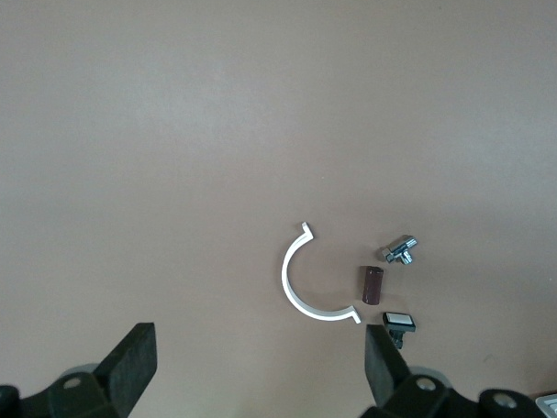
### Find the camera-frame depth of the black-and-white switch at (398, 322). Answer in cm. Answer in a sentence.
Relative to the camera, the black-and-white switch at (398, 322) sits at a depth of 60.6cm.

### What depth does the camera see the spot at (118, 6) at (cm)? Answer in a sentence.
The spot at (118, 6) appears at a camera distance of 59.6cm.

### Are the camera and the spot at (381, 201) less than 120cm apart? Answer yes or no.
Yes.

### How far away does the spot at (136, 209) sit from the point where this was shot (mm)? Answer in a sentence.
The distance from the camera to the spot at (136, 209) is 647mm.

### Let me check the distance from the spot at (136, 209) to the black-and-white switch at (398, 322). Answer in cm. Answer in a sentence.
Going straight from the spot at (136, 209) to the black-and-white switch at (398, 322) covers 50.5cm.

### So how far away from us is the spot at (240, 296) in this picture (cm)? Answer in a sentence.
The spot at (240, 296) has a depth from the camera of 65.5cm.

